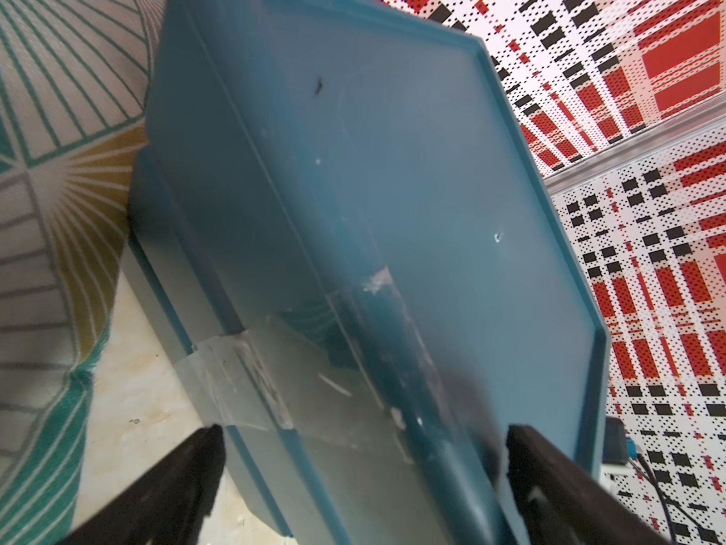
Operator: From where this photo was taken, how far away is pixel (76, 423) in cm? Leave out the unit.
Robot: 12.5
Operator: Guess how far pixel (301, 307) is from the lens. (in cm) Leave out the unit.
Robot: 8.6
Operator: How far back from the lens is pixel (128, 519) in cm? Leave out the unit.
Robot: 6.2
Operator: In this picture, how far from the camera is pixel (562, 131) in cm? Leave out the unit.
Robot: 55.6
